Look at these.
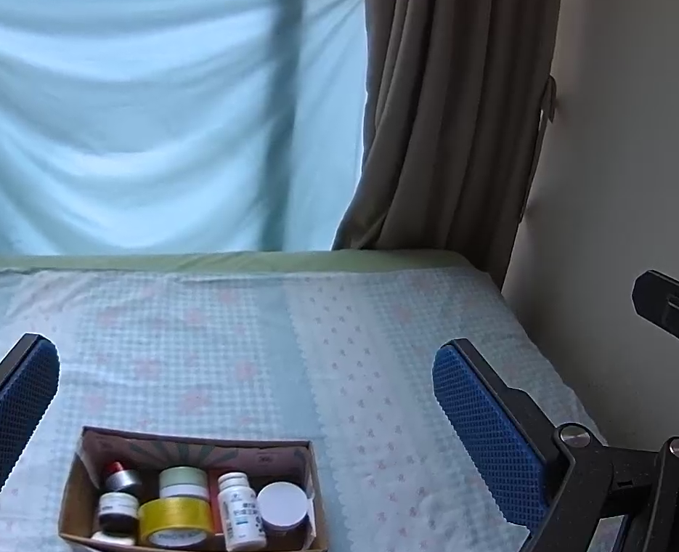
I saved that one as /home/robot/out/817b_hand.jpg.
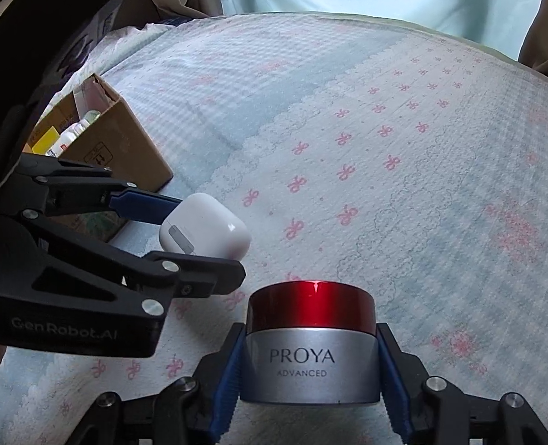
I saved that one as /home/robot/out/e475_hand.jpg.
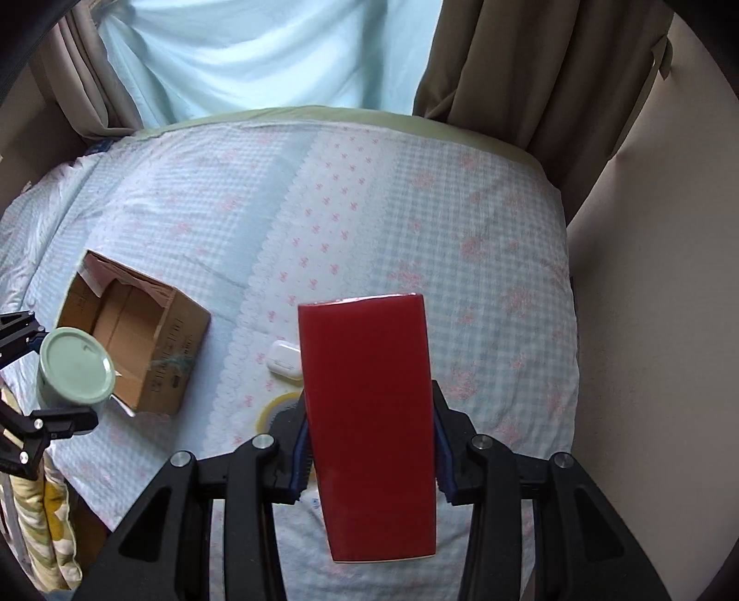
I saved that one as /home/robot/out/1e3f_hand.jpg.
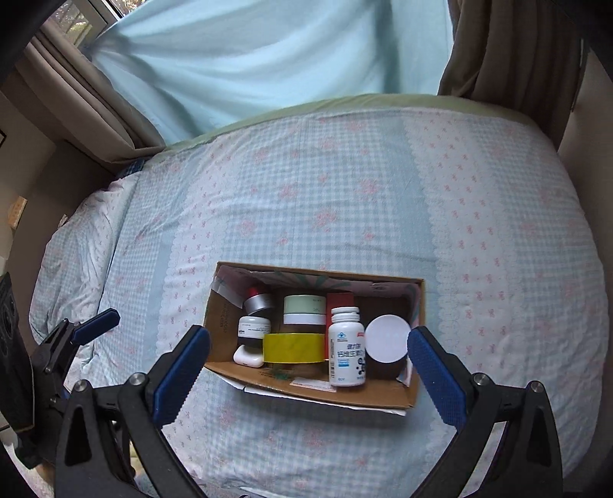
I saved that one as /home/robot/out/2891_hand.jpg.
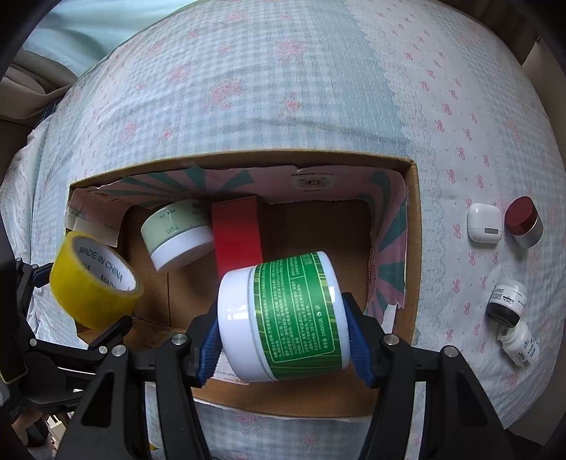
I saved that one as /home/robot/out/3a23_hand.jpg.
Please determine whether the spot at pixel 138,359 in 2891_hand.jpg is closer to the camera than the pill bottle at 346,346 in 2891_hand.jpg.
no
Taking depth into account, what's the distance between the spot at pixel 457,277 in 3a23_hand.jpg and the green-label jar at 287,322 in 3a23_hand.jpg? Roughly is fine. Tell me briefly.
Straight line: 9 in.
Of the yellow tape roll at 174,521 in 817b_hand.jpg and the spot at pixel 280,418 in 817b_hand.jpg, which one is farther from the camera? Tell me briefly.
The spot at pixel 280,418 in 817b_hand.jpg.
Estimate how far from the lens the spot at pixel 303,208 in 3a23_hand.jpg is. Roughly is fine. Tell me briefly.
The depth is 8 in.
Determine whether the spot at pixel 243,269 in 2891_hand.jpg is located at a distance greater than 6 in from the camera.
yes
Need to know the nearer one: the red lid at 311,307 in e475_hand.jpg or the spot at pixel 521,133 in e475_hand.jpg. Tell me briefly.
The red lid at 311,307 in e475_hand.jpg is nearer.
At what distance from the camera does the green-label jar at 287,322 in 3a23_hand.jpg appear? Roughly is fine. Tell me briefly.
I'd estimate 3 in.
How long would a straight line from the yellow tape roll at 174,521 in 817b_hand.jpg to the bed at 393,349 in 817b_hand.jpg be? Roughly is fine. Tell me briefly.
About 21 in apart.
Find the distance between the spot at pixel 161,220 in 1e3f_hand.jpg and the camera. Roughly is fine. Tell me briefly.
18 in from the camera.
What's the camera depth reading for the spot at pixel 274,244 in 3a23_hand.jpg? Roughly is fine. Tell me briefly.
About 8 in.
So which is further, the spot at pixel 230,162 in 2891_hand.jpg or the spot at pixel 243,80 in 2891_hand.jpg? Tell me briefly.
I think the spot at pixel 243,80 in 2891_hand.jpg.
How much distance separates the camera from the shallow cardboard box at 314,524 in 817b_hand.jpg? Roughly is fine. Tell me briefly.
I'd say 20 in.
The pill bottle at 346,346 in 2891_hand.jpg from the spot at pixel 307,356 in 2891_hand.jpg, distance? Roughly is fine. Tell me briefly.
It comes to 2 in.
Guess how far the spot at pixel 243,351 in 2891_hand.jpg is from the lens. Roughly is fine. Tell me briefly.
It's about 15 in away.
